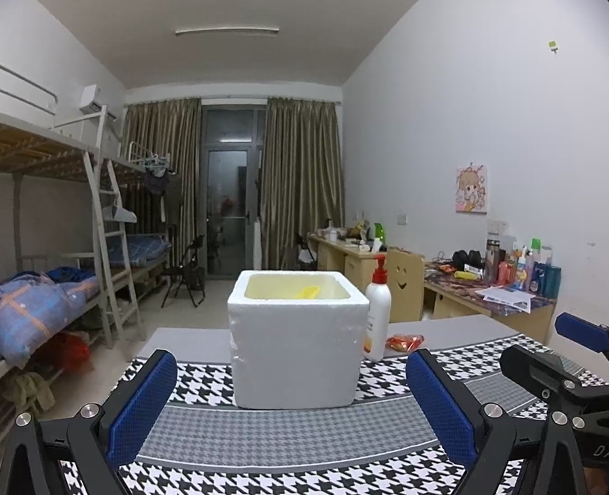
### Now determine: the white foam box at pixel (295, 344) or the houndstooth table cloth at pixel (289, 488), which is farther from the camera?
white foam box

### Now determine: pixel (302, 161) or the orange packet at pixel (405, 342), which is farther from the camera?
pixel (302, 161)

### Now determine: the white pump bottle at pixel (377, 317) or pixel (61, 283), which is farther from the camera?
pixel (61, 283)

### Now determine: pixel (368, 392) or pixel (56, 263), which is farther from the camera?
pixel (56, 263)

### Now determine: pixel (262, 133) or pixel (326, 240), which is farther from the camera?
pixel (262, 133)

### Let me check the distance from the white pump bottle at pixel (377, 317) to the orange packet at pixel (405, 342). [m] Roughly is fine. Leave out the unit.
0.1

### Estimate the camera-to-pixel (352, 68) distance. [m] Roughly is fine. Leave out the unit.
3.3

